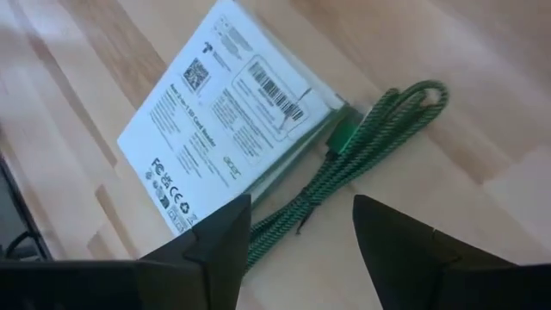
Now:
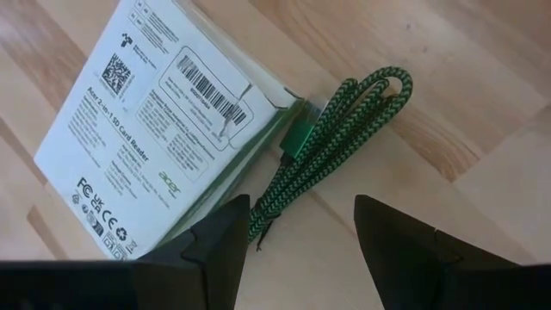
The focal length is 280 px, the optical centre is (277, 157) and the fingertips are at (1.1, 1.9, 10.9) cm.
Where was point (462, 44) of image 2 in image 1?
[496, 64]
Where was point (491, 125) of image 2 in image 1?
[519, 137]
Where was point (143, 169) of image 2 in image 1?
[210, 153]
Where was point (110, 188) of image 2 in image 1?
[180, 168]
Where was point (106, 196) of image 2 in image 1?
[175, 175]
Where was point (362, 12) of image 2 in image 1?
[407, 34]
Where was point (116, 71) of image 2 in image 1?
[196, 72]
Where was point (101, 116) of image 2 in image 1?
[179, 108]
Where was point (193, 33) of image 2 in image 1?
[265, 44]
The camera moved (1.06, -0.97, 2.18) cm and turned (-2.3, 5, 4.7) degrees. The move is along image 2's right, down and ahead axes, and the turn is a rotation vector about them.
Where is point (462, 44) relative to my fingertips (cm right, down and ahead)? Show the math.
In image 1: (496, 64)
Lens distortion: small
Without the rotation = (496, 64) rotated by (2.3, -5, -4.7) degrees = (454, 41)
Parallax in x = 454 - 462 = -8 px, too small to triangulate
Estimated depth: about 10.8 cm
Right of the camera = (x - centre x) * depth / focal length = (462 - 277) * 10.8 / 280 = 7.1 cm
Down from the camera = (y - centre y) * depth / focal length = (44 - 157) * 10.8 / 280 = -4.4 cm
From the fingertips = (right, down, depth) - fingertips = (7.1, -4.4, 10.8) - (1.1, 1.9, 10.9) = (6.0, -6.3, -0.1) cm
Between the fingers? no
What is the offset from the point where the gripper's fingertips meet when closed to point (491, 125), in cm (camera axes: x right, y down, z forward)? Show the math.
In image 1: (519, 137)
Lens distortion: small
Without the rotation = (519, 137) rotated by (2.3, -5, -4.7) degrees = (478, 110)
Parallax in y = 110 - 125 = -15 px
Pixels from centre = 110 - 157 = -47 px
Depth = (focal length * move down - pixels from centre * move ahead) / parallax = (280 * (-0.97) - (-47) * 2.18) / (-15) = (-271.6 - (-102.46)) / (-15) = -169.14 / (-15) = 11.3 cm
Right of the camera = (x - centre x) * depth / focal length = (491 - 277) * 11.3 / 280 = 8.6 cm
Down from the camera = (y - centre y) * depth / focal length = (125 - 157) * 11.3 / 280 = -1.3 cm
From the fingertips = (right, down, depth) - fingertips = (8.6, -1.3, 11.3) - (1.1, 1.9, 10.9) = (7.5, -3.2, 0.4) cm
Between the fingers? no
